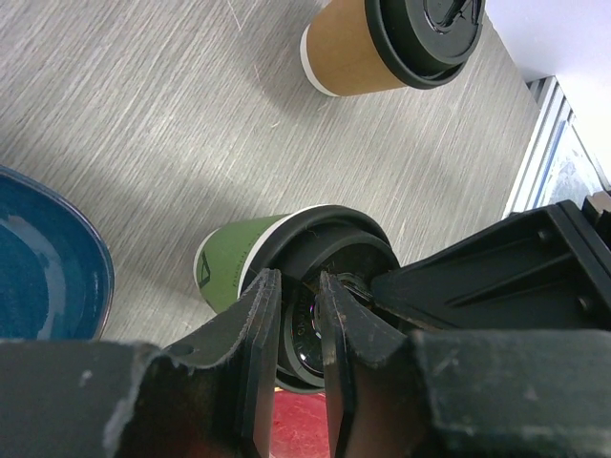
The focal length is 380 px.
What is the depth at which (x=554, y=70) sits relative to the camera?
51.8 centimetres

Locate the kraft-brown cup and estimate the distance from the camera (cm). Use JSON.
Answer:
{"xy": [354, 57], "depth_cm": 23.6}

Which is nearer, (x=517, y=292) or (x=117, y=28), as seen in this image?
(x=517, y=292)

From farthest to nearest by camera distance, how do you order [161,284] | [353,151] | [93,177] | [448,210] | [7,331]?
[448,210] → [353,151] → [161,284] → [93,177] → [7,331]

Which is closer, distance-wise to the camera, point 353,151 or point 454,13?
point 454,13

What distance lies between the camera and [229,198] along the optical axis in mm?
263

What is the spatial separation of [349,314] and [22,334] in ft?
0.60

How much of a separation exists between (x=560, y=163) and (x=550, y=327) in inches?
20.87

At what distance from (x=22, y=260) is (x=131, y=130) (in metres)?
0.09

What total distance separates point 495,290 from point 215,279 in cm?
13.3

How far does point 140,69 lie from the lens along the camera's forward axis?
0.738 feet

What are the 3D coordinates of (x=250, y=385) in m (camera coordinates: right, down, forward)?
(-0.011, 0.031, 0.074)

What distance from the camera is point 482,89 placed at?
0.43m

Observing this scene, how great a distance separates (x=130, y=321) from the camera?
0.23 m

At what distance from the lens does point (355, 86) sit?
10.49 inches

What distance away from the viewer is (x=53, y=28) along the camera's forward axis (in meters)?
0.20

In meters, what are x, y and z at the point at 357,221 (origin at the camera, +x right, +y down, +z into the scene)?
(0.024, -0.004, 0.177)

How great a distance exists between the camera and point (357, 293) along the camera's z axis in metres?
0.17
